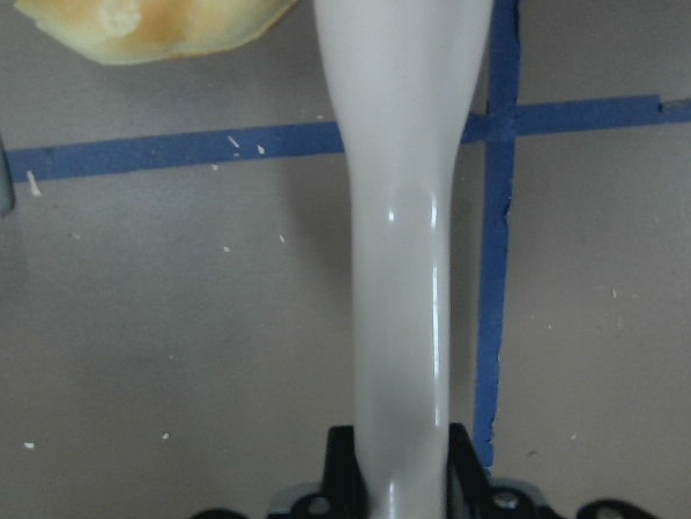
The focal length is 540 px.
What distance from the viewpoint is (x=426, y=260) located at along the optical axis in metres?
0.12

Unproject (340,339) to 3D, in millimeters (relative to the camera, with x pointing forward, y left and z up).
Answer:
(200, 2, -30)

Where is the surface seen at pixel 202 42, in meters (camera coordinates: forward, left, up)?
(0.144, 0.038, 0.058)

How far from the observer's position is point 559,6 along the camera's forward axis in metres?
0.16

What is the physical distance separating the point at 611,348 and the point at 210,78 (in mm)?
182

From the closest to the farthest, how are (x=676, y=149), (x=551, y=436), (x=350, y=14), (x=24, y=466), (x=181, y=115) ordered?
(x=350, y=14) < (x=181, y=115) < (x=676, y=149) < (x=24, y=466) < (x=551, y=436)

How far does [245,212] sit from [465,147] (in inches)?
2.95

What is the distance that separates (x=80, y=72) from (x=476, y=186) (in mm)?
127

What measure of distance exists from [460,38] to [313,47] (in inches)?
2.35

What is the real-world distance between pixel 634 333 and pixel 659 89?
0.312 ft

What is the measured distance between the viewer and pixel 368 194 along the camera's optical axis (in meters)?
0.12

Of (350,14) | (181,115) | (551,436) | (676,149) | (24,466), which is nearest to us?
(350,14)

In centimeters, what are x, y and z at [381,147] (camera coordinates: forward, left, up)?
(11.5, -0.8, 2.4)

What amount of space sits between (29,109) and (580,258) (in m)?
0.19

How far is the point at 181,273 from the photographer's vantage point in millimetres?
183

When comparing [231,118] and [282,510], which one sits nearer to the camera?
[282,510]

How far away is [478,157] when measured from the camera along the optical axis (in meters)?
0.18

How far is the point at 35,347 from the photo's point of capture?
18.8cm

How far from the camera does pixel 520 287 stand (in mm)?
199

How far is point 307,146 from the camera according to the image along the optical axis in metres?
0.17

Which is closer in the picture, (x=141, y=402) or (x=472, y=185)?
(x=472, y=185)

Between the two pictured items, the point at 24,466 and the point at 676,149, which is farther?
the point at 24,466

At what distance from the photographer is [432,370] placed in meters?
0.12
